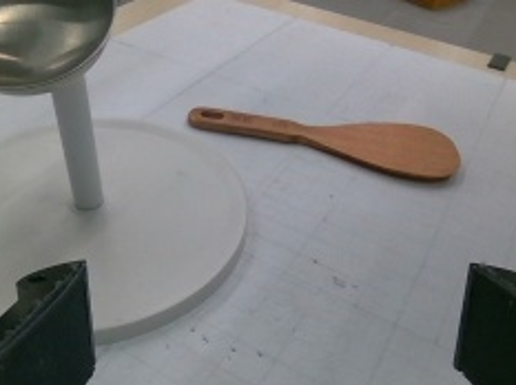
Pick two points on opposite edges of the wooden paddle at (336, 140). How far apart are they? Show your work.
Real size ≈ 22.1 cm
Edges: (188, 119), (460, 158)
Size in the image = sqrt((460 - 188)^2 + (158 - 119)^2) = 275 px
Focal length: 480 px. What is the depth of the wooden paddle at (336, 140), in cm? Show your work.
Distance = focal length * real size / size in the image = 480 * 22.1 / 275 = 38.6 cm
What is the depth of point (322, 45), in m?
0.533
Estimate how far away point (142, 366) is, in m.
0.247
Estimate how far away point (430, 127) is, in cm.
42.9
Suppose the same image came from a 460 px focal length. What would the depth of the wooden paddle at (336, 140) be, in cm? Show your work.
Distance = focal length * real size / size in the image = 460 * 22.1 / 275 = 37.0 cm
